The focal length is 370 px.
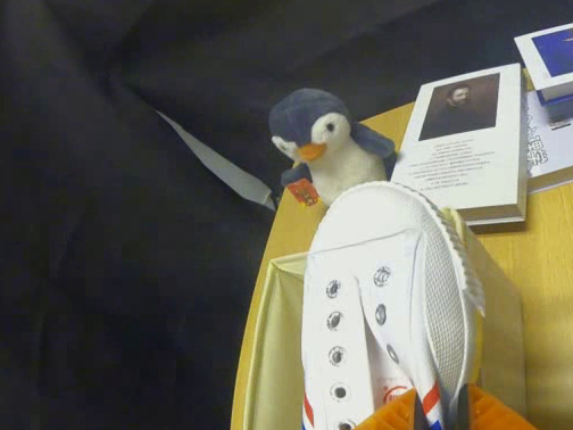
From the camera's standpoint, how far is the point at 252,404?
0.918 feet

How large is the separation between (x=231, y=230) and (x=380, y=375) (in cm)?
96.7

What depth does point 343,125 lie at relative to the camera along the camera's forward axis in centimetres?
44.5

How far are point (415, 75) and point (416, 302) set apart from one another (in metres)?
0.702

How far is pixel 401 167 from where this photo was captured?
450 mm

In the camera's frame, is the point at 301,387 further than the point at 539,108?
No

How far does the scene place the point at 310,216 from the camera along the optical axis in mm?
659

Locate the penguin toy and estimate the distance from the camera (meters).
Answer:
[326,141], 0.446 meters

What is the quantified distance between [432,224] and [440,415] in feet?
0.283

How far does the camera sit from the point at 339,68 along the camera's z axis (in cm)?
74.6

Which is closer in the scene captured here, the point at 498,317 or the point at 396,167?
the point at 498,317

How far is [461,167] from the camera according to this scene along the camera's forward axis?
378 mm

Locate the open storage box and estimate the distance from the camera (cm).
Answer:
[271,370], 30.8 cm

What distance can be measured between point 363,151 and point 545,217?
24.9 cm

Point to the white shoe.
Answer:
[384,299]

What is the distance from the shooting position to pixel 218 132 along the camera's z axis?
1045mm

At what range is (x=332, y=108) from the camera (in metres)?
0.439

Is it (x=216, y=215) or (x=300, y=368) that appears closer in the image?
(x=300, y=368)

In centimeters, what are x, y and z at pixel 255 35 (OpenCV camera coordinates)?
(-11.0, -43.9, 73.9)

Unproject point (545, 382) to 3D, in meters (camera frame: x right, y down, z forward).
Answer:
(0.218, 0.177, 0.242)
